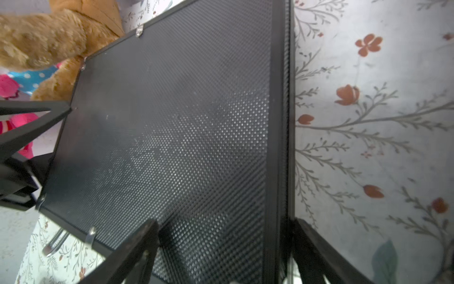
The straight-line distance between the gripper tips and the silver latch @ (139, 31) is 209mm.
